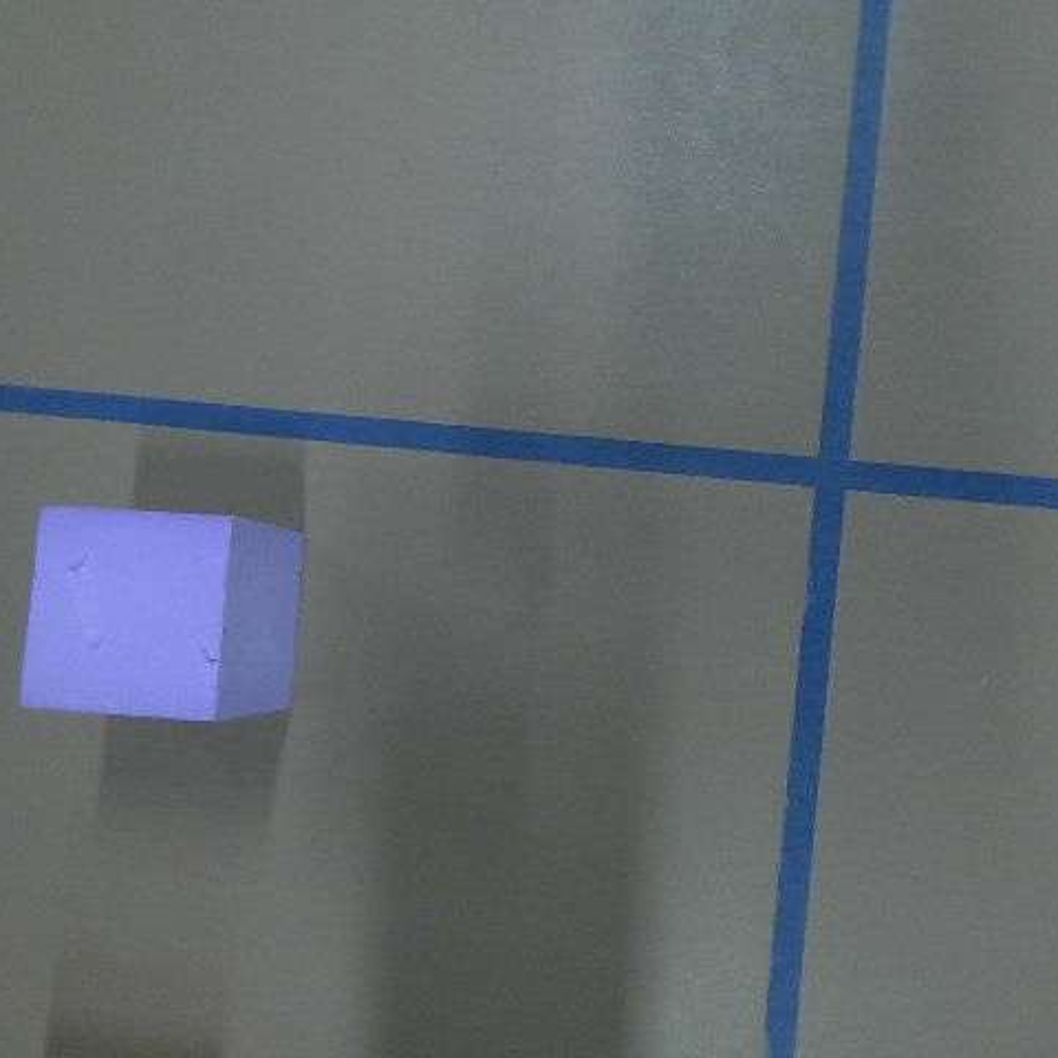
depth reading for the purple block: 302 mm.
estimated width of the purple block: 83 mm.
